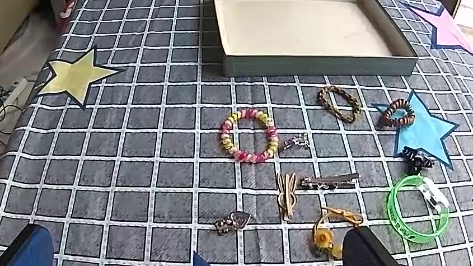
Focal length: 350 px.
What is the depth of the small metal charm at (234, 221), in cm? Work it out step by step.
True size ≈ 3.5 cm
Opposite edges: (216, 231), (249, 213)
Size in pixels = sqrt((249 - 216)^2 + (231 - 213)^2) = 38 px
Distance from the camera = focal length * true size / size in pixels = 350 * 3.5 / 38 = 32.2 cm
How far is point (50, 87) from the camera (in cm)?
45.5
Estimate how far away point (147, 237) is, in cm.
31.5
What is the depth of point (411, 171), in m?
0.345
